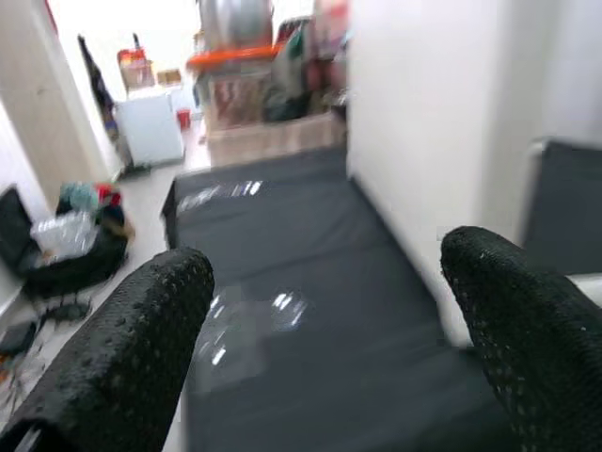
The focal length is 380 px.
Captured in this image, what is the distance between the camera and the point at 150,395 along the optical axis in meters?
0.066

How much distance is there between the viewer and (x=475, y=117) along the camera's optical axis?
0.909 feet

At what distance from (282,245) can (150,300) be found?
0.455 m

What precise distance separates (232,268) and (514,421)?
0.431 meters

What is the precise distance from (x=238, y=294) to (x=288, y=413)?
0.571ft

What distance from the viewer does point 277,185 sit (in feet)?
2.511

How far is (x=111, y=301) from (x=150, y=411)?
2.1cm

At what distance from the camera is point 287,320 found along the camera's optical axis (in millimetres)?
377

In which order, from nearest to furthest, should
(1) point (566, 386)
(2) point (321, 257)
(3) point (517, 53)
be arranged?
(1) point (566, 386) → (3) point (517, 53) → (2) point (321, 257)

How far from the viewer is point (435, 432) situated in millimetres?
253

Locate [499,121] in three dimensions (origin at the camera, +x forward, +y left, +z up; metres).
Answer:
(0.251, -0.129, 0.068)

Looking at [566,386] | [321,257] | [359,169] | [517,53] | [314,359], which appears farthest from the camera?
[359,169]

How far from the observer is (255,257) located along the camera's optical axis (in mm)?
504

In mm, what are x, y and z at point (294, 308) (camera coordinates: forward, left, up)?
(393, 10, -87)

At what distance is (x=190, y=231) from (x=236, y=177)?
264 millimetres

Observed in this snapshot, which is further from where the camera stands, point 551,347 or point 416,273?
point 416,273

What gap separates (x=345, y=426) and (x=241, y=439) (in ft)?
0.241

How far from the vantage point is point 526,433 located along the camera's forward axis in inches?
2.78

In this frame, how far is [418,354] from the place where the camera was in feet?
1.031

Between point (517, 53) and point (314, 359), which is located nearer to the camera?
point (517, 53)

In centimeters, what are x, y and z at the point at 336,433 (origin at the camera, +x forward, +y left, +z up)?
(26.0, -2.2, -14.3)

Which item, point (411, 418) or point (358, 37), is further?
point (358, 37)

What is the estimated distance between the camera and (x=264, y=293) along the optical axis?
1.397 ft
